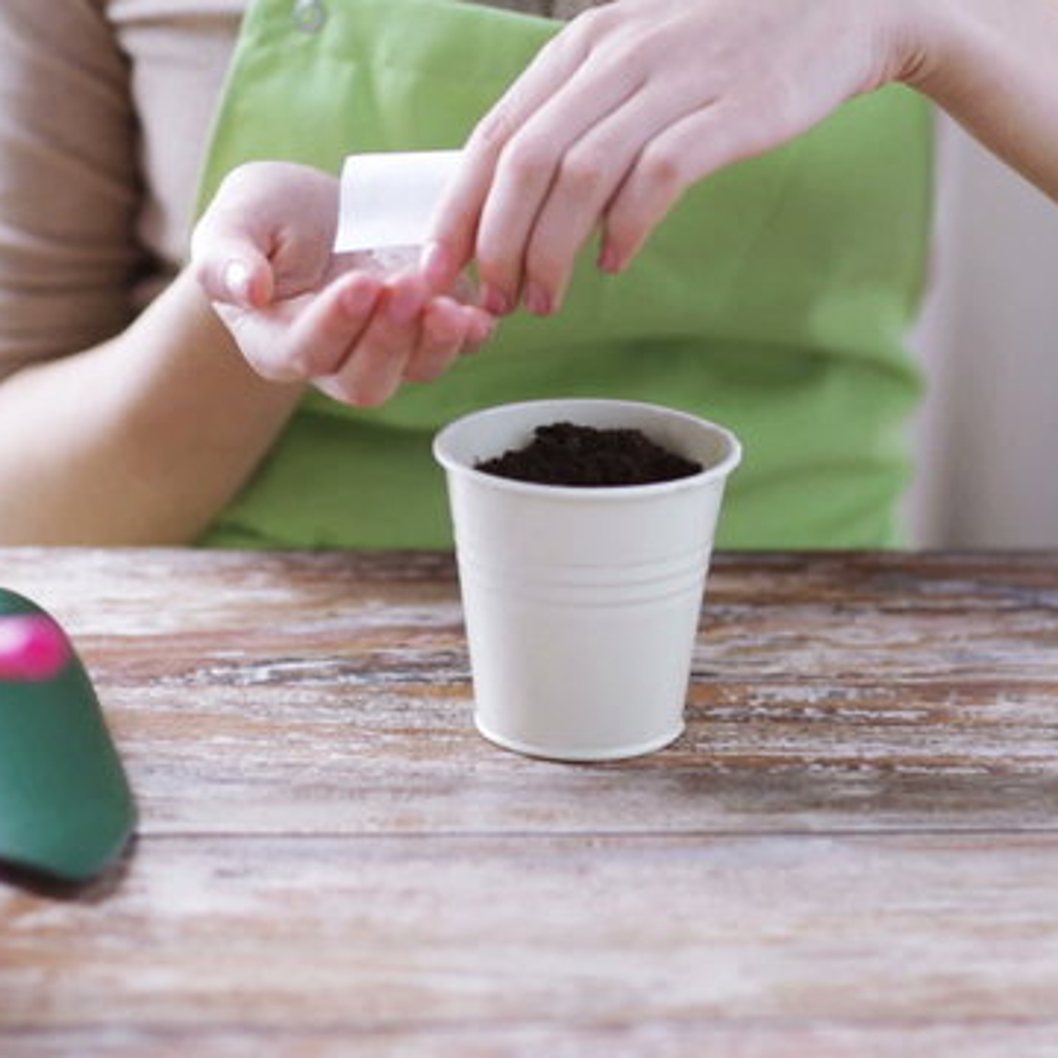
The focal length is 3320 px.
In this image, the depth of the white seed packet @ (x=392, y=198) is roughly 4.5 ft.
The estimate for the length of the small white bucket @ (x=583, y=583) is 0.5 ft.
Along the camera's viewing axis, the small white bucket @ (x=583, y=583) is 4.3 ft out.
